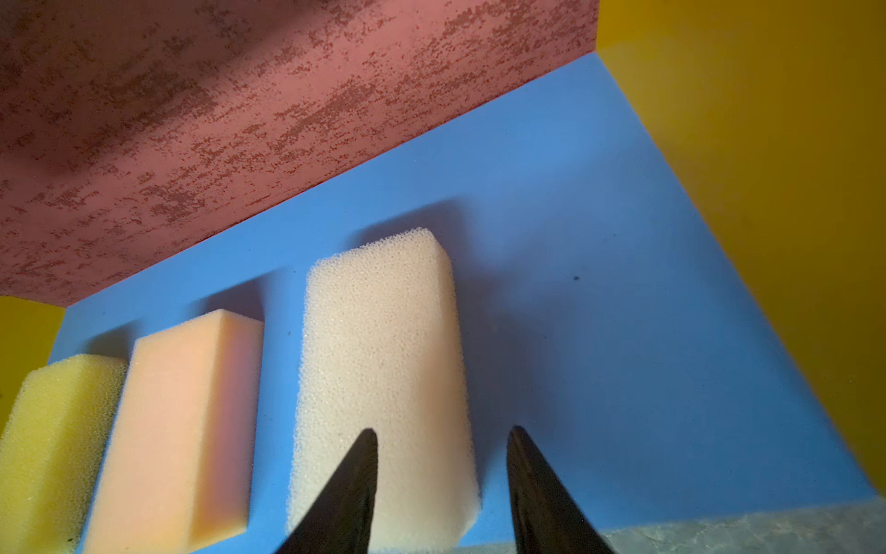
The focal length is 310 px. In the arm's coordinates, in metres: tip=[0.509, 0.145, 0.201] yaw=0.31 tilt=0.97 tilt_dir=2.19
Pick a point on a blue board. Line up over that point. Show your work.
Blue board: at (623, 347)
Going straight down, the gripper lands at: (449, 444)
Offset right in the image ≈ 0.063 m
Offset up in the image ≈ 0.031 m
Image right, in the arm's axes = (cos(yaw), sin(yaw)) = (cos(0.31), sin(0.31)) = (0.952, 0.305)
Image up, in the arm's axes = (-sin(yaw), cos(yaw)) = (-0.305, 0.952)
Move = offset right · image right + offset up · image up = 0.063 · (0.952, 0.305) + 0.031 · (-0.305, 0.952) = (0.051, 0.049) m
Goal = tip + move = (0.509, 0.145) + (0.051, 0.049) = (0.560, 0.194) m
Distance to move = √(0.051² + 0.049²) = 0.071 m
Lined up already (within 0.02 m)? 0.071 ≥ 0.02, so no
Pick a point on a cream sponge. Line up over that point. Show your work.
Cream sponge: at (383, 366)
Going straight down, the gripper lands at: (449, 444)
Offset right in the image ≈ -0.026 m
Offset up in the image ≈ 0.026 m
Image right, in the arm's axes = (cos(yaw), sin(yaw)) = (cos(0.31), sin(0.31)) = (0.952, 0.305)
Image up, in the arm's axes = (-sin(yaw), cos(yaw)) = (-0.305, 0.952)
Move = offset right · image right + offset up · image up = -0.026 · (0.952, 0.305) + 0.026 · (-0.305, 0.952) = (-0.033, 0.017) m
Goal = tip + move = (0.509, 0.145) + (-0.033, 0.017) = (0.476, 0.162) m
Distance to move = √((-0.033)² + 0.017²) = 0.037 m
Lined up already (within 0.02 m)? 0.037 ≥ 0.02, so no
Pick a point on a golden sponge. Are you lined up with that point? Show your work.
Golden sponge: at (84, 402)
Going straight down, the gripper lands at: (449, 444)
Offset right in the image ≈ -0.254 m
Offset up in the image ≈ 0.019 m
Image right, in the arm's axes = (cos(yaw), sin(yaw)) = (cos(0.31), sin(0.31)) = (0.952, 0.305)
Image up, in the arm's axes = (-sin(yaw), cos(yaw)) = (-0.305, 0.952)
Move = offset right · image right + offset up · image up = -0.254 · (0.952, 0.305) + 0.019 · (-0.305, 0.952) = (-0.248, -0.059) m
Goal = tip + move = (0.509, 0.145) + (-0.248, -0.059) = (0.261, 0.086) m
Distance to move = √((-0.248)² + (-0.059)²) = 0.255 m
Lined up (within 0.02 m)? 0.255 ≥ 0.02, so no
